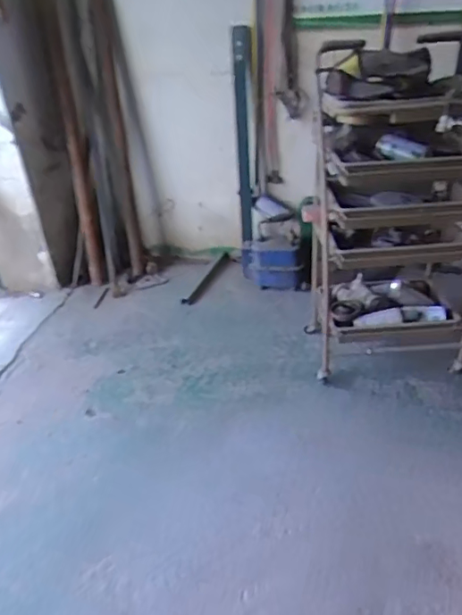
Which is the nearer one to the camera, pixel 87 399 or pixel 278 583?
pixel 278 583

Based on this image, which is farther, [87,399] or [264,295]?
[264,295]

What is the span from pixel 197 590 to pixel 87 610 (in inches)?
8.46

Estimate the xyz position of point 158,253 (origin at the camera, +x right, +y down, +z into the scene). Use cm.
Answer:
(-30.9, -22.8, 234.6)

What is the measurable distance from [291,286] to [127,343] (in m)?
0.62

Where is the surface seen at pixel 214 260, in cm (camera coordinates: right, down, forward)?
(-6.6, -19.5, 227.2)

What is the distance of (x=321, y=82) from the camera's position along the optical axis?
1403 mm

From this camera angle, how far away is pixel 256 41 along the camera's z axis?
6.146 ft

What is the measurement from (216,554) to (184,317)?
923mm

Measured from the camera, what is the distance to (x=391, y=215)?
1286 millimetres

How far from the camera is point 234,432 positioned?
1.45 m

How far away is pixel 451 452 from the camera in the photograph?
1.32m

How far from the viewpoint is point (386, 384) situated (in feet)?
5.01

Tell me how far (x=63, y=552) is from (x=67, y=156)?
1.40m

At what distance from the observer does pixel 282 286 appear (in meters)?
2.00

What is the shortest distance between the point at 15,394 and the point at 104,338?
1.143 ft

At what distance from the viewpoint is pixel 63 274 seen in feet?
6.98

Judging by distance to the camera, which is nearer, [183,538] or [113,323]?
[183,538]

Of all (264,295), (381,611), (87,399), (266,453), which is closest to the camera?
(381,611)

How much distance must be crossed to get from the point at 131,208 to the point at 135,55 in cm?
55.4

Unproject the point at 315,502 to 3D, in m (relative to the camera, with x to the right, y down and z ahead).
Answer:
(0.195, 0.454, 1.258)

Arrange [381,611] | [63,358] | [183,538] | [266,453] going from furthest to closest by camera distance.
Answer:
[63,358]
[266,453]
[183,538]
[381,611]

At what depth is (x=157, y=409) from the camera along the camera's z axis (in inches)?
60.69
